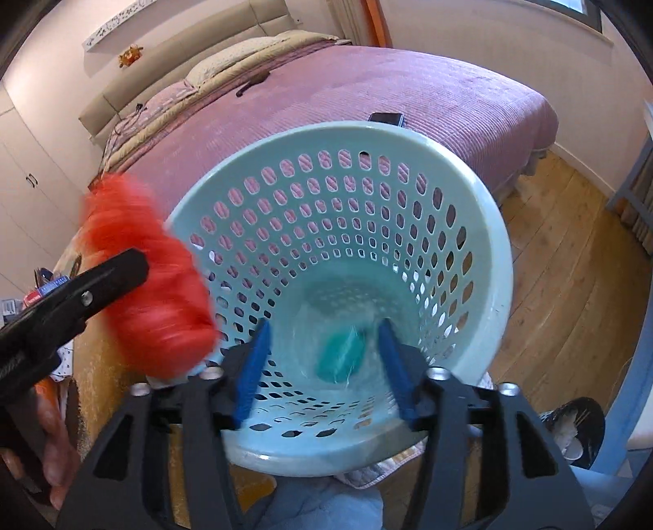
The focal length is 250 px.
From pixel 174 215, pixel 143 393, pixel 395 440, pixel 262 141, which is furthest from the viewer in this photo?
pixel 262 141

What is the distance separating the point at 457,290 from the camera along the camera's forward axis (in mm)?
163

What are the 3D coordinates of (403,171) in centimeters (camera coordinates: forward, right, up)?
(20.0, 6.8, 8.1)

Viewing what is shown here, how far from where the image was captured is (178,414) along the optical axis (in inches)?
2.45

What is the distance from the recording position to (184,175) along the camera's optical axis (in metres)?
0.647

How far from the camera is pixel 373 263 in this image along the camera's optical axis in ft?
0.979

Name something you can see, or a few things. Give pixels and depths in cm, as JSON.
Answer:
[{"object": "basket", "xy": [469, 228], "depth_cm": 14.3}]

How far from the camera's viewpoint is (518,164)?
58.0 centimetres

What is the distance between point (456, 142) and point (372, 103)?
262 millimetres

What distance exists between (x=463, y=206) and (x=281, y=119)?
0.663 m

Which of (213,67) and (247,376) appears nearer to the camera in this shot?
(247,376)

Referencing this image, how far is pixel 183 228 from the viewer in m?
0.205

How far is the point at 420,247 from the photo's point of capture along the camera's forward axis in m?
0.236

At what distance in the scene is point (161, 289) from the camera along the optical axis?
0.113 meters

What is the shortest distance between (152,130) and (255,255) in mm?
1422

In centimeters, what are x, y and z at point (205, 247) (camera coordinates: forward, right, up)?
(23.0, -12.0, 1.8)

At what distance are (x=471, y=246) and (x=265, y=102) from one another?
929 mm
